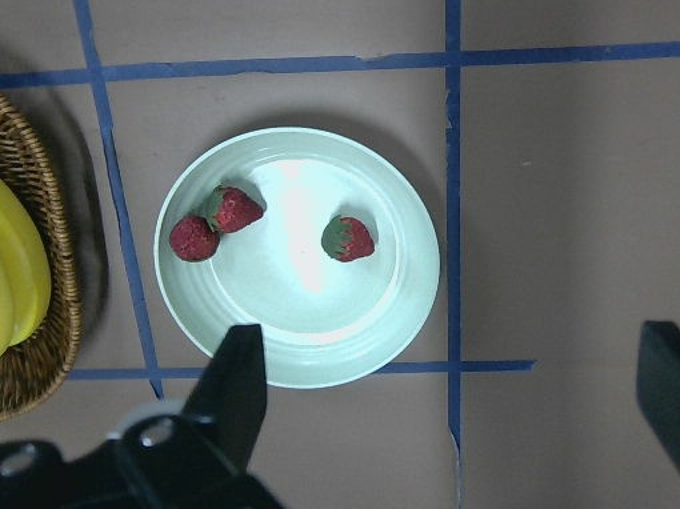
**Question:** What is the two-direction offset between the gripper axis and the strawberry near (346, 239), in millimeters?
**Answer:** Move the gripper 56 millimeters to the left and 48 millimeters down.

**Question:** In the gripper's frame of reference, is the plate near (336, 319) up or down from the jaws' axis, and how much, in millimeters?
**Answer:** The up/down offset of the plate near (336, 319) from the tool axis, in the gripper's own frame, is 121 millimeters down.

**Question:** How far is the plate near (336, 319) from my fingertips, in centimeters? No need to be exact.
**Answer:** 32 centimeters from the fingertips.

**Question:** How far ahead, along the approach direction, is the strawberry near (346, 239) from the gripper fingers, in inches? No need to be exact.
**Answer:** It's 10 inches.

